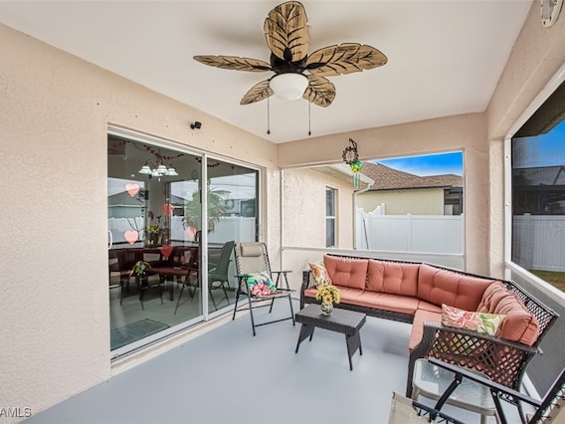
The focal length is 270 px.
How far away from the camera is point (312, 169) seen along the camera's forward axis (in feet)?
19.9

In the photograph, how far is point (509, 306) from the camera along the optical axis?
6.89 ft

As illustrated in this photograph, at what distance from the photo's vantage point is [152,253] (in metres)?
3.15

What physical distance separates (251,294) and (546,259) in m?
2.99

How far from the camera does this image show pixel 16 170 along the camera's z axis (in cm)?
194

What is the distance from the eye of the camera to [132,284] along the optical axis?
2.98 metres

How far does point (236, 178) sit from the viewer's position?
14.2 ft

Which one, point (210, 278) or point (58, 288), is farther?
point (210, 278)

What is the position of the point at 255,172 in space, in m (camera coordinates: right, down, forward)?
(-0.48, -0.68, 4.76)

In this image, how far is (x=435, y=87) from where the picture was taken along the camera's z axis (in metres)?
2.86

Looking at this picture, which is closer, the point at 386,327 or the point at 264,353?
the point at 264,353

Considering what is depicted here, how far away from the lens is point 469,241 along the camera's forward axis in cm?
356

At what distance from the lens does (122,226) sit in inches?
110

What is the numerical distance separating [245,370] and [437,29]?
3.20 meters

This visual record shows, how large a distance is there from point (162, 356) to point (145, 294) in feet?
2.36

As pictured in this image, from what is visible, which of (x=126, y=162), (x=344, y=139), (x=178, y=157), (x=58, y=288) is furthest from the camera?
(x=344, y=139)

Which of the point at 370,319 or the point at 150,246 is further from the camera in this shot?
the point at 370,319

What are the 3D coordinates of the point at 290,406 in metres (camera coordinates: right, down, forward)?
(0.06, 1.47, 2.07)

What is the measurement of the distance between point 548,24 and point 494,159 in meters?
2.19

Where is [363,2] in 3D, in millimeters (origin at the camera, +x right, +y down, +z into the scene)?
(506, -1308, 1717)

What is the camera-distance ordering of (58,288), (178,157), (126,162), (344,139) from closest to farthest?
(58,288), (126,162), (178,157), (344,139)

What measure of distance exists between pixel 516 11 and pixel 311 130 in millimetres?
2768

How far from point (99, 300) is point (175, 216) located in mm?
1250
